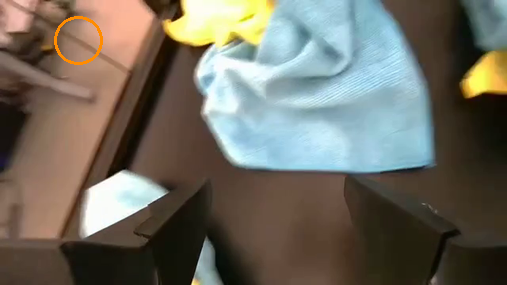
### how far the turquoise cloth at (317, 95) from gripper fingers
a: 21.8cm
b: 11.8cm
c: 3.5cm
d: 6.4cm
b

